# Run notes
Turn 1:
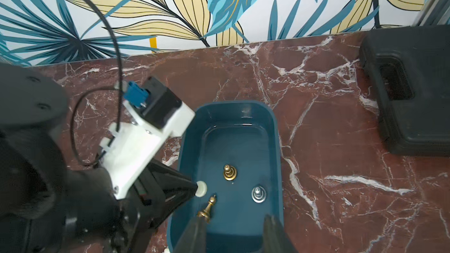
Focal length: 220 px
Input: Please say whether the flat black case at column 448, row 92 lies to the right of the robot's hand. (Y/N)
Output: Y
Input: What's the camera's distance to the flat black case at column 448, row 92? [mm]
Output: 349mm
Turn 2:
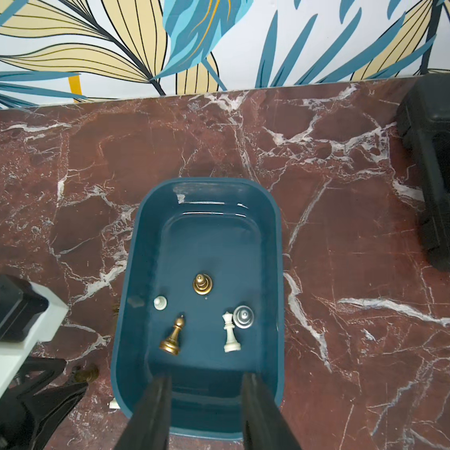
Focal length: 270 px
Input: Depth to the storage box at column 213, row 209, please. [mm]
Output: 370mm
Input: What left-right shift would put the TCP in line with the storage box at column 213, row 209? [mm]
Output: right 10mm
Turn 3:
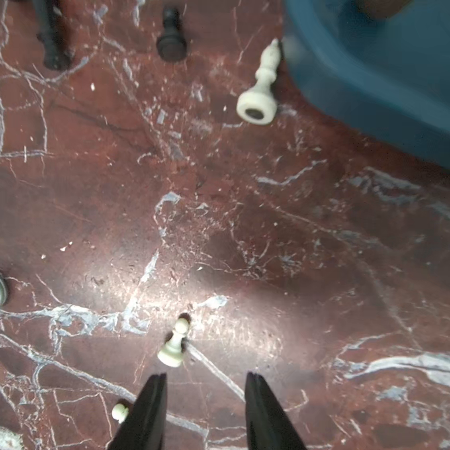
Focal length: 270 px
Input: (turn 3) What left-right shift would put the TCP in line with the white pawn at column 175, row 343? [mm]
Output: left 18mm
